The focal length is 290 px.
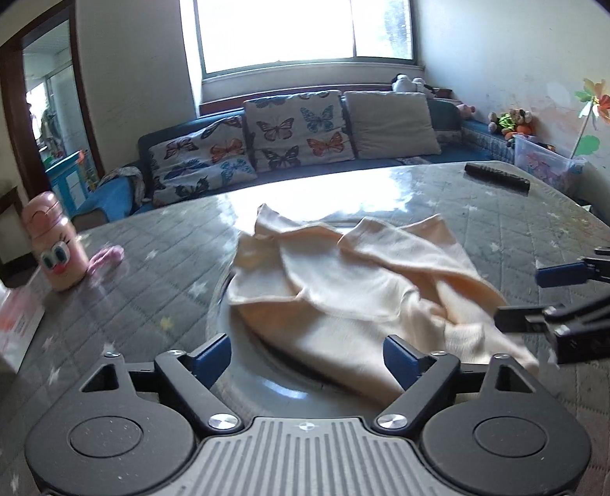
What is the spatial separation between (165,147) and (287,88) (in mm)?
1245

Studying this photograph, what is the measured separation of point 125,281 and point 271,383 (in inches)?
10.92

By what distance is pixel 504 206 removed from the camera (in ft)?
1.451

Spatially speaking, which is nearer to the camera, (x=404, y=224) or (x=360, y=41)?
(x=404, y=224)

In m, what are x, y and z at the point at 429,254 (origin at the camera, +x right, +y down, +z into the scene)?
(0.142, 0.006, 0.313)

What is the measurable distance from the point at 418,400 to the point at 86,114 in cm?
234.3

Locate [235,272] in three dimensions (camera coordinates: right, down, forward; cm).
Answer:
(-8.4, 2.8, 34.3)

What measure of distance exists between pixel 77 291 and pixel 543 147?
2.038 metres

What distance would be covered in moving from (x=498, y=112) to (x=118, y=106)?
2.701 m

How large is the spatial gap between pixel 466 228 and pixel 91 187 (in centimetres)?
401.7

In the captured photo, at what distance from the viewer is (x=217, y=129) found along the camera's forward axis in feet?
5.245

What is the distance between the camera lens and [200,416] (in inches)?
2.32

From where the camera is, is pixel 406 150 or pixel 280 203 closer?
pixel 280 203

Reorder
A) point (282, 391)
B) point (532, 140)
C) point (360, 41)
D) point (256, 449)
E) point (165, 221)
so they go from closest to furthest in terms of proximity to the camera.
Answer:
1. point (256, 449)
2. point (282, 391)
3. point (165, 221)
4. point (532, 140)
5. point (360, 41)

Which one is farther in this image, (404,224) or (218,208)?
(218,208)

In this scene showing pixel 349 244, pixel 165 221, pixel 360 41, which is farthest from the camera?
pixel 360 41

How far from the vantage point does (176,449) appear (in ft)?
0.146

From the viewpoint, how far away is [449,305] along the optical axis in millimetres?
244

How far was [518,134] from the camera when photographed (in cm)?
132.0

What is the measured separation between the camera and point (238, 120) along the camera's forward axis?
1.630m

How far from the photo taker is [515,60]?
126.5 centimetres

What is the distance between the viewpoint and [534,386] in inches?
2.31

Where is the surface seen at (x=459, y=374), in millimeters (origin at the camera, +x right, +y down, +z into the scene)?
(51, 41, 80)
